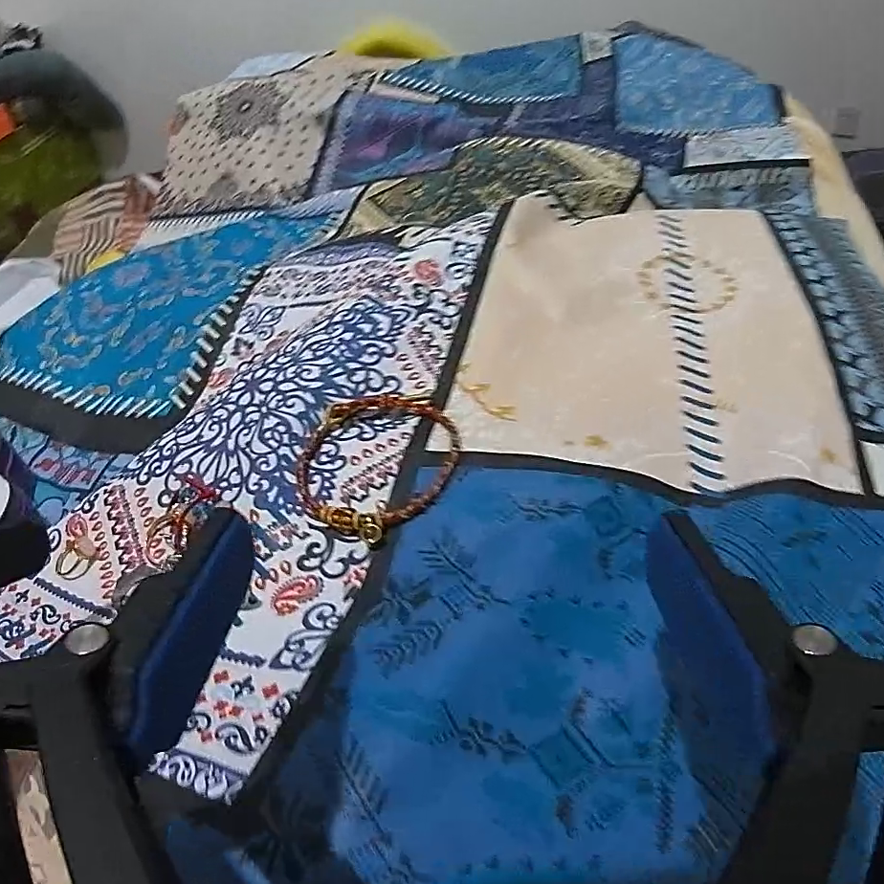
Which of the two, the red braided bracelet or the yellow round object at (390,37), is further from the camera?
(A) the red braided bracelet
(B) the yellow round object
B
